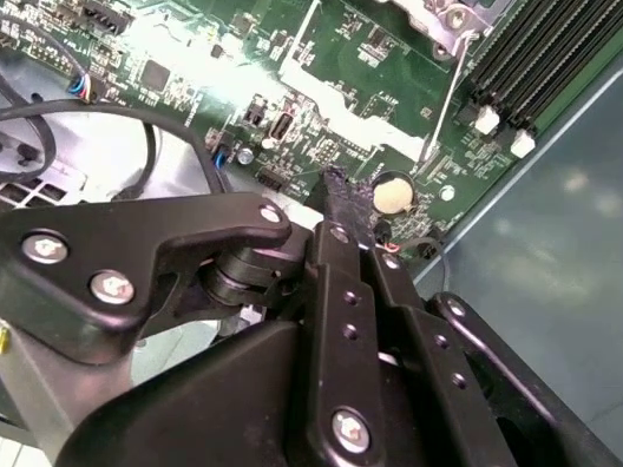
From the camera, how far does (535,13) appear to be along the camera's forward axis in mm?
186

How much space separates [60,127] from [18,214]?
0.185m

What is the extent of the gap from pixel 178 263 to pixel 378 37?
5.66 inches

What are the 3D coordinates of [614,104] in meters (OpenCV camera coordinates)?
(0.121, -0.052, 0.190)

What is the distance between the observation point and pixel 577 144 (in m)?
0.198

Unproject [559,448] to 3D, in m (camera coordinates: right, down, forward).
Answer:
(0.047, 0.041, 0.088)

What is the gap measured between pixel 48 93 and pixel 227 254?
0.565 feet

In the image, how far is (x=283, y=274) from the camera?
115mm

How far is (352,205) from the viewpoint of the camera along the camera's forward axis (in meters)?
0.151

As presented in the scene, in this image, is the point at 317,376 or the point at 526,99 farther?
the point at 526,99

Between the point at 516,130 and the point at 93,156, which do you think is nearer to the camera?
the point at 516,130

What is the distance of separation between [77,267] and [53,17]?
17.1cm

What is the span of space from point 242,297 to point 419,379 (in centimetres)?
4.5

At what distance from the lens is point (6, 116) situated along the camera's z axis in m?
0.195

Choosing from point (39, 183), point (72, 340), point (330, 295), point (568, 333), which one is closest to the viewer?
point (72, 340)

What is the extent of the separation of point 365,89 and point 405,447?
0.165 m

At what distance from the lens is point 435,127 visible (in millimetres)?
216

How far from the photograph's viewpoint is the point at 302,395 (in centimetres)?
6.8

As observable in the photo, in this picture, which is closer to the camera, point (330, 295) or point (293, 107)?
point (330, 295)

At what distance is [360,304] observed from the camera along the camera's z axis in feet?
0.304

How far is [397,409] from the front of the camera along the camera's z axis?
0.081 m

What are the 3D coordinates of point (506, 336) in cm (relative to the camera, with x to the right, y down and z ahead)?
(7.6, 4.0, 18.3)

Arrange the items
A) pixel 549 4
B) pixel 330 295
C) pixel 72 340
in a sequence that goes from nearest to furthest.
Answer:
1. pixel 72 340
2. pixel 330 295
3. pixel 549 4
